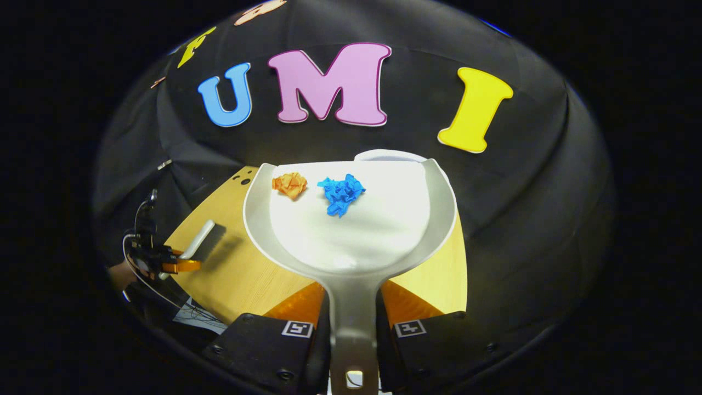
Input: Tell which is farther away: point (433, 185) or point (446, 196).
[A] point (433, 185) [B] point (446, 196)
Output: [A]
Input: Depth of point (281, 283) from the viewer?
[A] 69.6 cm [B] 124.8 cm [C] 38.8 cm
Output: [C]
Input: From where this photo was taken, how far away is point (272, 175)?
[A] 11.0 cm [B] 19.4 cm
Output: [B]
Input: How far into the scene is point (365, 135), counting from the camera?
[A] 46.2 cm [B] 91.5 cm [C] 23.3 cm
Output: [A]
Input: Tell me the distance from the camera to point (209, 211).
[A] 222.6 cm [B] 56.5 cm [C] 112.2 cm [D] 28.5 cm
Output: [B]
Input: Point (324, 133) — depth?
[A] 48.9 cm [B] 33.1 cm
Output: [A]
Input: Compute the norm of the vector from point (433, 185) to point (365, 135).
[A] 22.7 cm [B] 35.2 cm
Output: [B]
